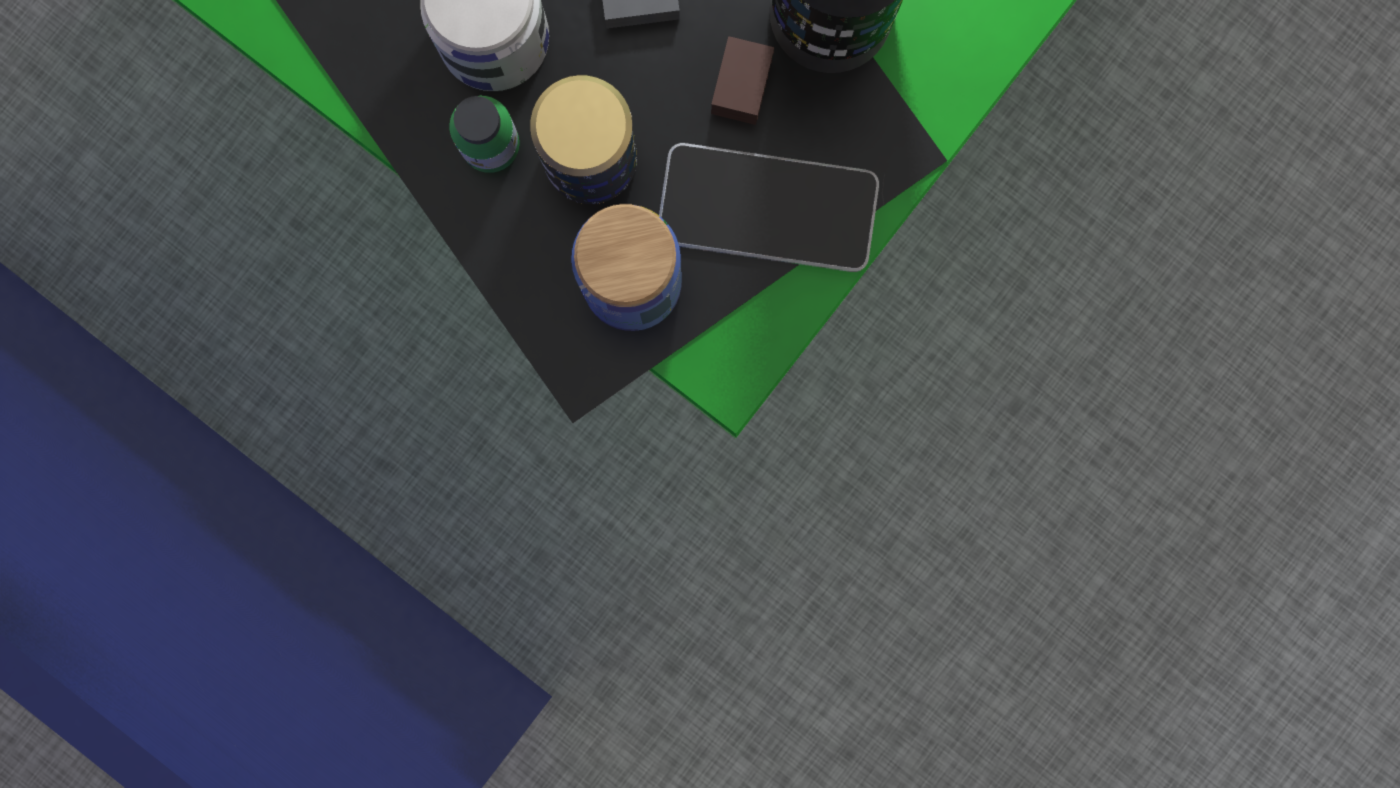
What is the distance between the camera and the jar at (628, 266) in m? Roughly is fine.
1.2

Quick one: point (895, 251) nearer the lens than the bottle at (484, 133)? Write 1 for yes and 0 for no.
0

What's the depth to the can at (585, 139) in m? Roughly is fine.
1.3

